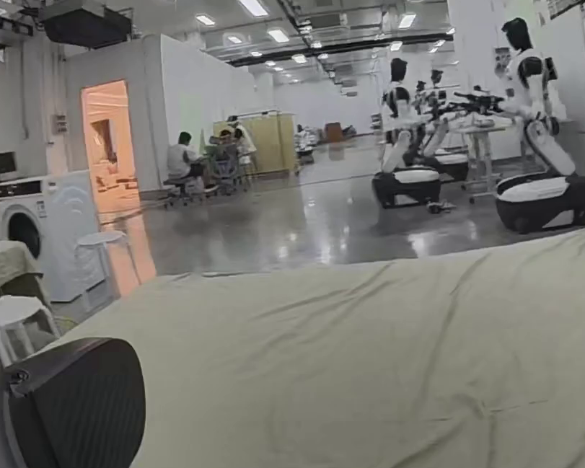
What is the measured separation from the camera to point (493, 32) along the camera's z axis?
17.654 feet

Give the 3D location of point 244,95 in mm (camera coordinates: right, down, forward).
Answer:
(-1188, -3141, 9099)

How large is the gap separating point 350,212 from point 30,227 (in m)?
3.27

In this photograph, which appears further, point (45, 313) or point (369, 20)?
point (369, 20)

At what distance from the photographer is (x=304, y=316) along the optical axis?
39.11 inches

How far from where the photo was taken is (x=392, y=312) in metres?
0.92

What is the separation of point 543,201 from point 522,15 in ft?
7.56

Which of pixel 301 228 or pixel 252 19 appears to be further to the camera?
pixel 252 19

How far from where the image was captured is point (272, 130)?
26.453 ft

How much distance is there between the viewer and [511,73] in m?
2.50

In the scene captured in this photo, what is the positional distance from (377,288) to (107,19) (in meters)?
7.40

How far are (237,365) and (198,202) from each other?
20.726 ft

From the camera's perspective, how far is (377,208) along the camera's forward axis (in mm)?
4621

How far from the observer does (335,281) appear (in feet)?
3.87

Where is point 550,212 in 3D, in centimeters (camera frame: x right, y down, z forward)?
(175.3, -8.6, 243.6)

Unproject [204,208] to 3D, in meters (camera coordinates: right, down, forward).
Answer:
(-1.382, -0.372, 6.386)

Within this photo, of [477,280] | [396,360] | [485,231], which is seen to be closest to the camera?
[396,360]

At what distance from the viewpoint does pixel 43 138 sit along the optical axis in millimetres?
6977

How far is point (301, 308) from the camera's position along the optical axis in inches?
40.90

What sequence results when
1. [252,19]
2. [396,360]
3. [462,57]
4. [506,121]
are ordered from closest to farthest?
[396,360]
[506,121]
[462,57]
[252,19]

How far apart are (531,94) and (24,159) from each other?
841.7 cm

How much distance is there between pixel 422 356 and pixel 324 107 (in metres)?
8.10

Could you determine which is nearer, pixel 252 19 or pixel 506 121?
pixel 506 121
